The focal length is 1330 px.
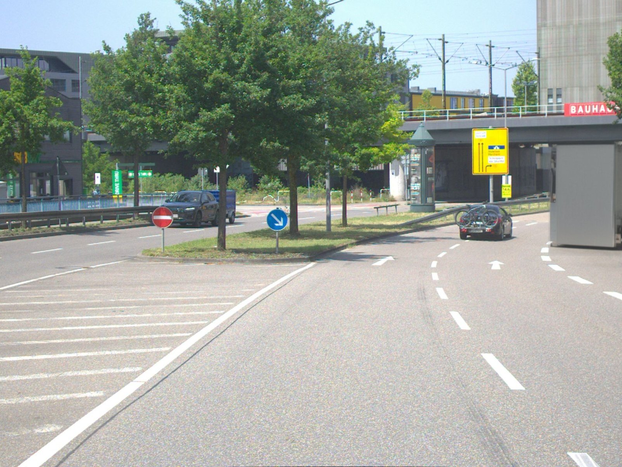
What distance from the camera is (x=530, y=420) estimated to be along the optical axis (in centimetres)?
983

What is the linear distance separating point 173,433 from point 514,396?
11.3 ft

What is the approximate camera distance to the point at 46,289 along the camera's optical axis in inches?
938

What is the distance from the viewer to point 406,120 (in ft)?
194

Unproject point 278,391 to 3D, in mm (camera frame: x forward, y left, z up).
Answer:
(11223, 270, -1319)

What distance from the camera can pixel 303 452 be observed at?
8.43 metres

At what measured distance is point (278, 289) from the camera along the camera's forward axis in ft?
80.9

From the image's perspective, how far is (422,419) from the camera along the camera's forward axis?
32.2 feet

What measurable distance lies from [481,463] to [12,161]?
44.8 m

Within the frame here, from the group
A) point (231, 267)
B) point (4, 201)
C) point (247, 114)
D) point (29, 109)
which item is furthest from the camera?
point (4, 201)

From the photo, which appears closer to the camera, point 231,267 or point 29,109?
point 231,267

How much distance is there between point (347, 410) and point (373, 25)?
3954 centimetres

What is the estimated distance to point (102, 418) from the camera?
963 centimetres

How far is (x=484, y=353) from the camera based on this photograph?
1465cm

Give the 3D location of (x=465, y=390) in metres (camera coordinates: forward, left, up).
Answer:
(11.52, -1.34, -1.35)

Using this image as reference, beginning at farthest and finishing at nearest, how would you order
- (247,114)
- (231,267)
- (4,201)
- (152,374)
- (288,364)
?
(4,201) > (247,114) > (231,267) > (288,364) > (152,374)

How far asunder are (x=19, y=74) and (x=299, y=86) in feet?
64.1

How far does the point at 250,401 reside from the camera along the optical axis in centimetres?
1069

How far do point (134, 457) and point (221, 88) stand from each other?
90.7 feet

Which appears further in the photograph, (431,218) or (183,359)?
(431,218)

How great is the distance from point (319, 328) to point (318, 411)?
7.13 metres

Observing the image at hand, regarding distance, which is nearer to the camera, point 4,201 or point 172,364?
point 172,364

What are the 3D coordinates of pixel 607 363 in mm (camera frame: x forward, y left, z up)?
(13803, -3077, -1340)
